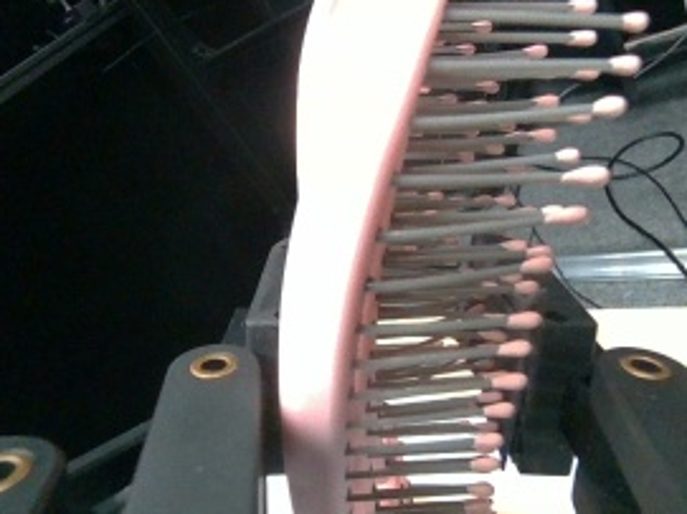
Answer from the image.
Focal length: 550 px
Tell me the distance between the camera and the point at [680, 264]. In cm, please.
111.7 cm.

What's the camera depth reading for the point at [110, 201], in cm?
120.3 cm.

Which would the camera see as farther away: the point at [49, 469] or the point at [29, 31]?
The point at [29, 31].

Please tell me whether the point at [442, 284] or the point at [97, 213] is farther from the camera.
The point at [97, 213].

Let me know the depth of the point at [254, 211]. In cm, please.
151.2 cm.

